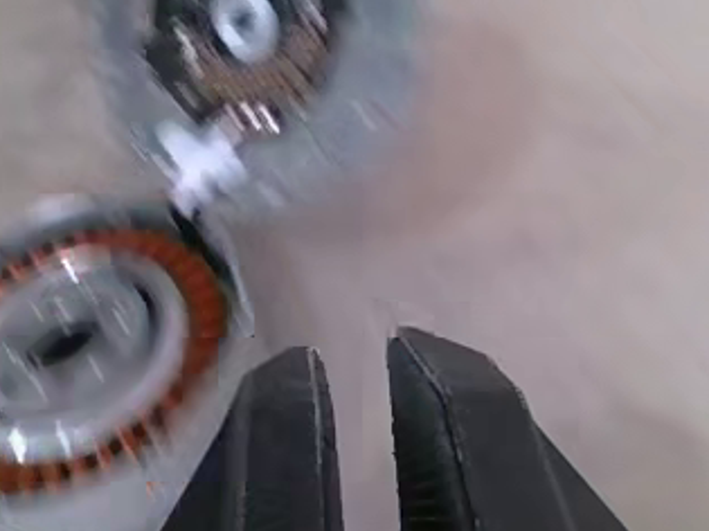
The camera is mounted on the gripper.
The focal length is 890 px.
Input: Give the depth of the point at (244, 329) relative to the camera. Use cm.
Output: 20.5 cm
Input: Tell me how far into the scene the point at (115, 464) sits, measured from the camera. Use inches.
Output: 7.1 in
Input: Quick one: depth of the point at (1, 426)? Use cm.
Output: 18.6 cm
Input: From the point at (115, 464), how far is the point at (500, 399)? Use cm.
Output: 12.2 cm
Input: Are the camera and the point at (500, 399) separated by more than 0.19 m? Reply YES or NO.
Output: NO
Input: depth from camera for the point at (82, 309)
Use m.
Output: 0.207 m
